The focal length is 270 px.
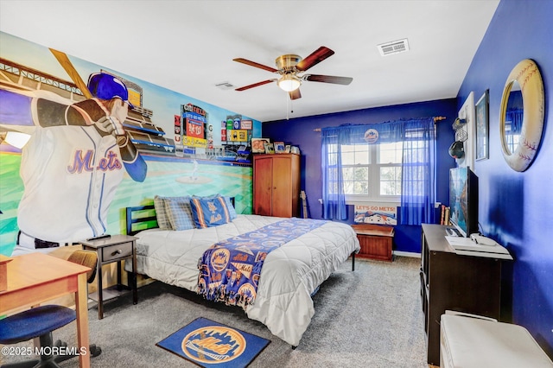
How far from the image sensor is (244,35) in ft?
7.84

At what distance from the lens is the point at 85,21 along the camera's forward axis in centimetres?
219

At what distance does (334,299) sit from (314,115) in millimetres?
3597

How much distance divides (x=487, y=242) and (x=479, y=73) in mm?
1806

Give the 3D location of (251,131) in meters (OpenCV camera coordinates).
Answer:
(-0.52, -1.10, 5.62)

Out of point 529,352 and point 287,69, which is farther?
point 287,69

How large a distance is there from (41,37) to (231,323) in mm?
3121

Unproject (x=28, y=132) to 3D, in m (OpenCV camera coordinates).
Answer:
(-2.29, -0.48, 2.48)

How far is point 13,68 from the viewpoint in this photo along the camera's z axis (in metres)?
2.39

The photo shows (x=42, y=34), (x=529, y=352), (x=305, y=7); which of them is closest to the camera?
(x=529, y=352)

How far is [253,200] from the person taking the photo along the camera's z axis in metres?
5.64

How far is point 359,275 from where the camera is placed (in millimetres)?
3744

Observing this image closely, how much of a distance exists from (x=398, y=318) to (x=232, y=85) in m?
3.36

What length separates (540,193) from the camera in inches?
54.2

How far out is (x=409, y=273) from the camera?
3.80 m

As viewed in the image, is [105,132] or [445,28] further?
[105,132]

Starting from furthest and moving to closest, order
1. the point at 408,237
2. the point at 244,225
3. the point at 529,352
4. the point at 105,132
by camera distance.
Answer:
the point at 408,237, the point at 244,225, the point at 105,132, the point at 529,352

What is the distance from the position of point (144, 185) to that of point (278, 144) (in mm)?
2710

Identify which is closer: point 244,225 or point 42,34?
point 42,34

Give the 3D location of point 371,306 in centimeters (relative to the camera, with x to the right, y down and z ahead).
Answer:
(101, 129, 284)

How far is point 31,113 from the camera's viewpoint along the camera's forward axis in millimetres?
2500

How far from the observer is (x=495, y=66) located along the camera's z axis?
2.13 m

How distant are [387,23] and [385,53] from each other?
0.56 m
